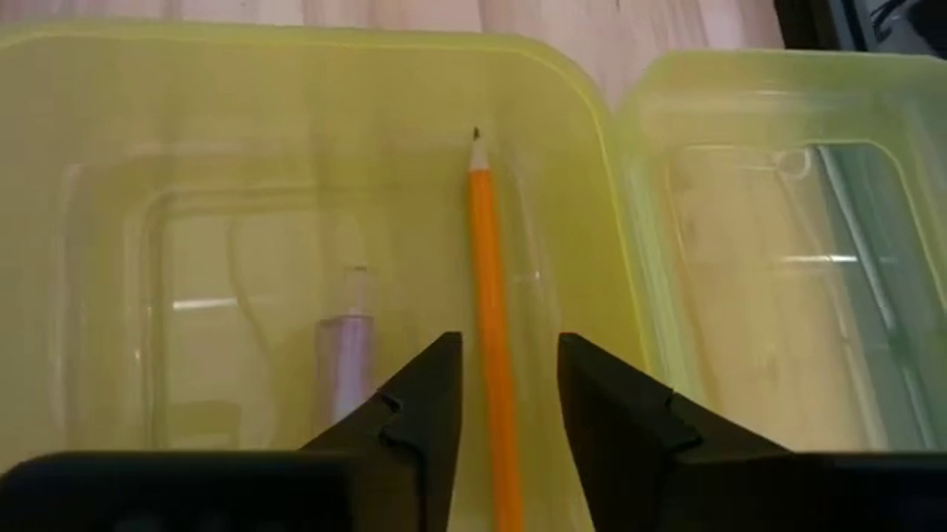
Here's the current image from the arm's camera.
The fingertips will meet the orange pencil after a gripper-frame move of 7mm to the left, 13mm up and 31mm forward.
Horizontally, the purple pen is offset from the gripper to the left.
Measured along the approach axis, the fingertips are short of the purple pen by 12mm.
